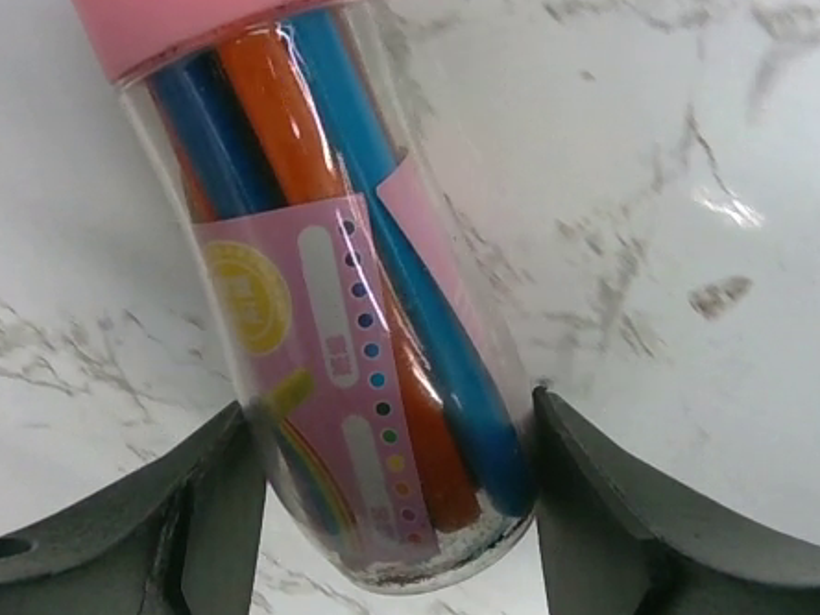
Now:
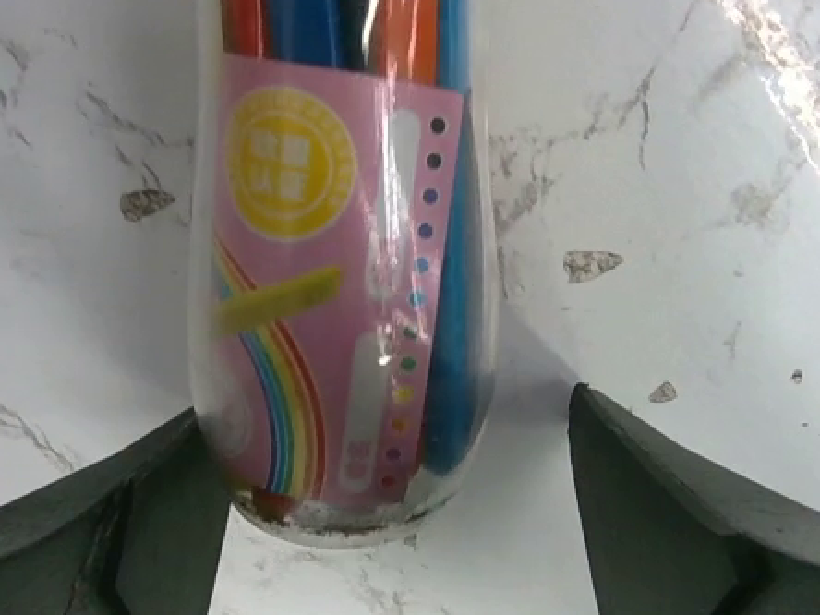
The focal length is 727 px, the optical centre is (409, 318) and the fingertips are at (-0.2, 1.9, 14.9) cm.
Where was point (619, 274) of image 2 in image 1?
[754, 294]
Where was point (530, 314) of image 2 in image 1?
[683, 362]
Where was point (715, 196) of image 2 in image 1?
[819, 185]
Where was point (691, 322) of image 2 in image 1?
out of view
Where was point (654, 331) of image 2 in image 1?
[819, 331]
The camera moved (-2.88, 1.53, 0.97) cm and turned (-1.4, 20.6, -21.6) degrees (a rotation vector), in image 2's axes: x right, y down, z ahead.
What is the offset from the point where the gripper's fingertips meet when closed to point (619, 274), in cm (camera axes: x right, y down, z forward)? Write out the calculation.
Same point in image 1: (754, 294)
Lens distortion: small
Corrected for the turn = (754, 294) rotated by (1.4, -20.6, 21.6) degrees = (465, 350)
Shift in x = 465 − 619 = -154 px
Pixels from centre = 465 − 409 = 56 px
Depth = (focal length × move right − pixels from centre × move ahead) ÷ shift = (727 × (-2.88) − 56 × 0.97) ÷ (-154) = (-2093.76 − 54.32) ÷ (-154) = -2148.08 ÷ (-154) = 13.9 cm
Right of the camera = (x − centre x) × depth ÷ focal length = (619 − 409) × 13.9 ÷ 727 = 4.0 cm
Down from the camera = (y − centre y) × depth ÷ focal length = (274 − 318) × 13.9 ÷ 727 = -0.8 cm
From the fingertips = (right, down, depth) − fingertips = (4.0, -0.8, 13.9) − (-0.2, 1.9, 14.9) = (4.2, -2.7, -1.0) cm
If I closed now, would that point be between the fingertips? no
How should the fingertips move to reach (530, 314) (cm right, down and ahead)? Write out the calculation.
Same point in image 1: (683, 362)
Lens distortion: small
Corrected for the turn = (683, 362) rotated by (1.4, -20.6, 21.6) degrees = (386, 387)
Shift in x = 386 − 530 = -144 px
Pixels from centre = 386 − 409 = -23 px
Depth = (focal length × move right − pixels from centre × move ahead) ÷ shift = (727 × (-2.88) − (-23) × 0.97) ÷ (-144) = (-2093.76 − (-22.31)) ÷ (-144) = -2071.45 ÷ (-144) = 14.4 cm
Right of the camera = (x − centre x) × depth ÷ focal length = (530 − 409) × 14.4 ÷ 727 = 2.4 cm
Down from the camera = (y − centre y) × depth ÷ focal length = (314 − 318) × 14.4 ÷ 727 = -0.1 cm
From the fingertips = (right, down, depth) − fingertips = (2.4, -0.1, 14.4) − (-0.2, 1.9, 14.9) = (2.6, -2.0, -0.5) cm
If I closed now, would that point be between the fingertips? maybe
